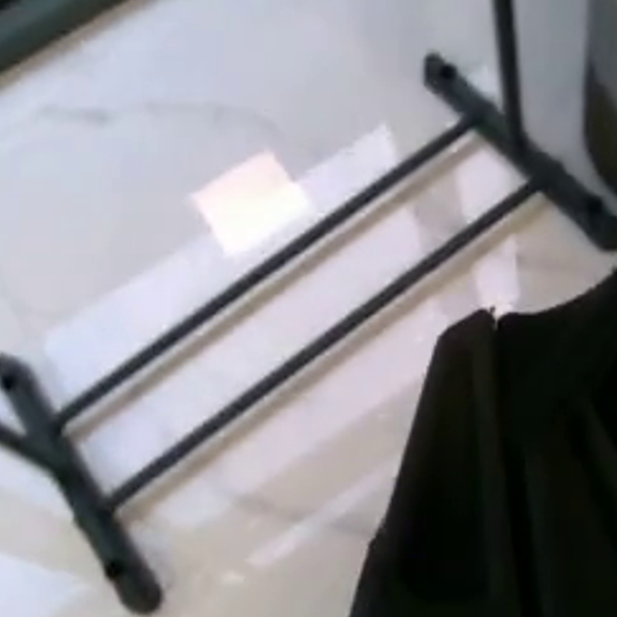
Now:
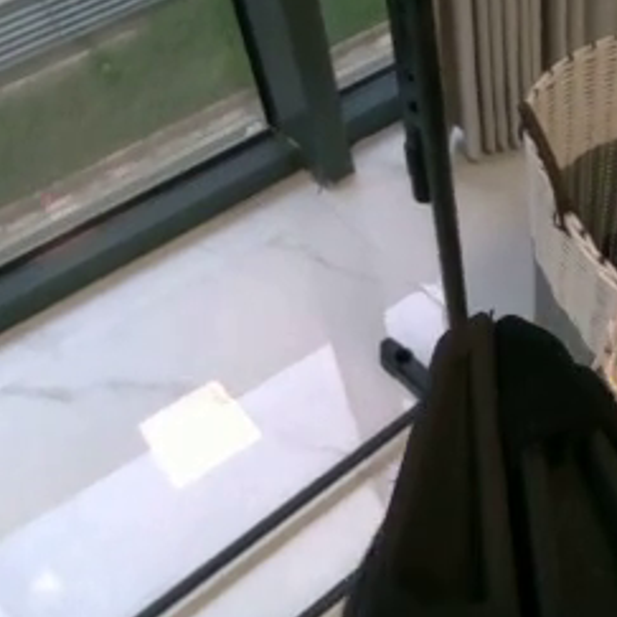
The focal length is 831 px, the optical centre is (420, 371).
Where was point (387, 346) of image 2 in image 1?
[431, 62]
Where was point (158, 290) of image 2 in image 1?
[191, 8]
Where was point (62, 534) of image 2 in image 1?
[107, 249]
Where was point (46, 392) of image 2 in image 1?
[83, 113]
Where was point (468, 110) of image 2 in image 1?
out of view
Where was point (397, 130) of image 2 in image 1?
out of view
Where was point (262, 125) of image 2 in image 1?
out of view
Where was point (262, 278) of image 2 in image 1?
out of view
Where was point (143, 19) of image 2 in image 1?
out of view
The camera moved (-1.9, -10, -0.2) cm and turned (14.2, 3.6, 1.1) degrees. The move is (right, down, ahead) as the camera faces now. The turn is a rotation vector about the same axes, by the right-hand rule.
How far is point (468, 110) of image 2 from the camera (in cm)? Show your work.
In image 1: out of view, so can't triangulate
Depth ≈ 146.1 cm
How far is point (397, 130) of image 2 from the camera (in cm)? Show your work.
In image 1: out of view, so can't triangulate
Depth ≈ 159.4 cm
